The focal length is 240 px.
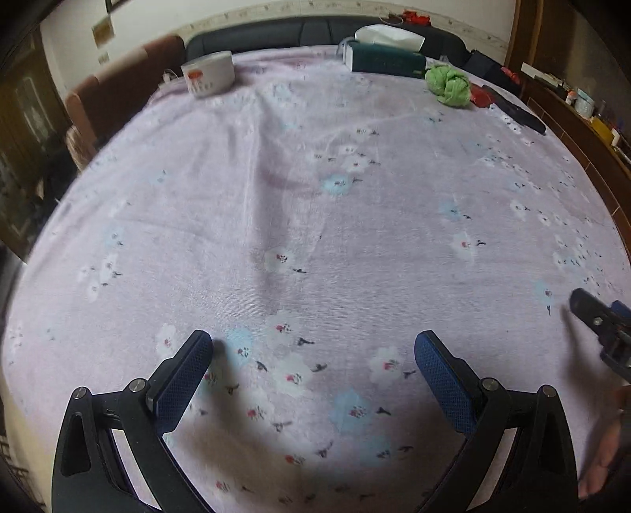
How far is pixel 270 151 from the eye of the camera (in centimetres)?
18.7

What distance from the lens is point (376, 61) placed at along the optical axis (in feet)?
1.011

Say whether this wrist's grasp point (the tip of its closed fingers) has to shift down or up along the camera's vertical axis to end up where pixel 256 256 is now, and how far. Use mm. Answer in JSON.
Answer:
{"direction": "up", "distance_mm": 38}

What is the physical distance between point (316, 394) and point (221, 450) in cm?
5.6

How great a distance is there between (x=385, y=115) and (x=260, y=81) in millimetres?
221

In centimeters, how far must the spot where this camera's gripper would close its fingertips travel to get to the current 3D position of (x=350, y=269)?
3.7

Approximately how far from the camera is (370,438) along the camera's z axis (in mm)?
88

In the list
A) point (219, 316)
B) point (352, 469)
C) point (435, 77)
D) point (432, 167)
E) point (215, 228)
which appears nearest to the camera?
point (352, 469)

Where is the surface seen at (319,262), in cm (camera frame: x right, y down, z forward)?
(0.3, 0.0, 13.6)

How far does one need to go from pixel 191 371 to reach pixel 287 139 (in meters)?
0.199

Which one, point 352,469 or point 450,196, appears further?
point 450,196

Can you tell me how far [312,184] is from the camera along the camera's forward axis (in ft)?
0.554

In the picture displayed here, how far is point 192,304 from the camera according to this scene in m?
0.123

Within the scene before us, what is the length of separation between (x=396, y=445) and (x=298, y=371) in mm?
61

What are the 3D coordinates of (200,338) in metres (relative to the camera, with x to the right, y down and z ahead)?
(-0.052, 0.035, 0.098)

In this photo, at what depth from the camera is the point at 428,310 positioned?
0.120 meters

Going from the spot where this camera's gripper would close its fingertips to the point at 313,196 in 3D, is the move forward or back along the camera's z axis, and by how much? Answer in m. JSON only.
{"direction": "forward", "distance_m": 0.032}

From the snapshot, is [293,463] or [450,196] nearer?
[293,463]

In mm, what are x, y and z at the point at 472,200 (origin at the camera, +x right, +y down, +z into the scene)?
(130, -51, 164)

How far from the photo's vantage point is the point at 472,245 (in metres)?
0.141

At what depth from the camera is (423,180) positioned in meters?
0.173

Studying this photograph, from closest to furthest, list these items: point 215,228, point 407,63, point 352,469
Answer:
point 352,469, point 215,228, point 407,63

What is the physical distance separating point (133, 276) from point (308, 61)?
48.1cm

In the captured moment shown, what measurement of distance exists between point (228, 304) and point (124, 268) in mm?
95

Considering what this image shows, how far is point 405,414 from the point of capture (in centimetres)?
9.3

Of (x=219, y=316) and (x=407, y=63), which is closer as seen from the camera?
(x=219, y=316)

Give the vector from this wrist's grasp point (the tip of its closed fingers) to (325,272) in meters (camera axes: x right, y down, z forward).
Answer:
(0.006, -0.030, 0.002)
